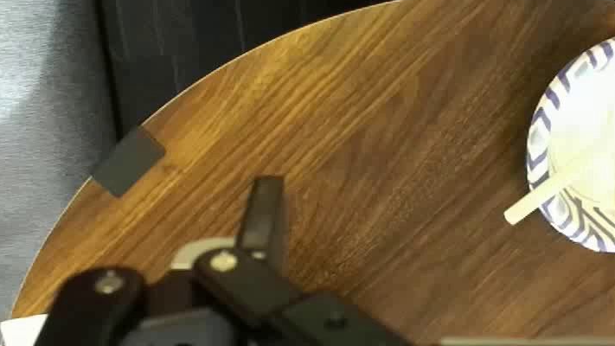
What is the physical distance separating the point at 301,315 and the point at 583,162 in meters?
0.388

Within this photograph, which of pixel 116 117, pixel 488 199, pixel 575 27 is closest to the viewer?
pixel 575 27

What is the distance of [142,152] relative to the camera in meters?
0.449

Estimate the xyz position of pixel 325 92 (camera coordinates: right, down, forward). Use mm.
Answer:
(13, -56, 436)

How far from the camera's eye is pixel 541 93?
0.431 metres

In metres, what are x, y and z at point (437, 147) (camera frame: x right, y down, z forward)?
(0.092, -0.018, 0.446)

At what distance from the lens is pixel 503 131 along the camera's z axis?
17.37 inches

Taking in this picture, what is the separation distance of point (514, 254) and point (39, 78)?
906 mm

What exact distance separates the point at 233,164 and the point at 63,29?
0.810 metres

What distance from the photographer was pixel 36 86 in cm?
109.7

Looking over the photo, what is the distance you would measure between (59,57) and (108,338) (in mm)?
1124

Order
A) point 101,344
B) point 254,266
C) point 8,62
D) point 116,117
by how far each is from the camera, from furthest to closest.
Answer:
1. point 116,117
2. point 8,62
3. point 254,266
4. point 101,344

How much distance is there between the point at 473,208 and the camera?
459mm

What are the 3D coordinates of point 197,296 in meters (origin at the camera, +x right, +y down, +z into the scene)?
(-0.019, 0.021, 0.114)

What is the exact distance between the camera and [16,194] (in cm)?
111.9

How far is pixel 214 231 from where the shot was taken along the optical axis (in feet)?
1.528

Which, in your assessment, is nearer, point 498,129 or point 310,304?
point 310,304

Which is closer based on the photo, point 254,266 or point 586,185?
point 254,266

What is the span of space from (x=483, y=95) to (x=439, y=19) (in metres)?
0.062

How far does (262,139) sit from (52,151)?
79.3cm

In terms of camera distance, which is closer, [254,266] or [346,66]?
[254,266]

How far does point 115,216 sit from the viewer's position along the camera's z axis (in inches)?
18.22

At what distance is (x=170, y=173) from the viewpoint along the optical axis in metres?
0.454
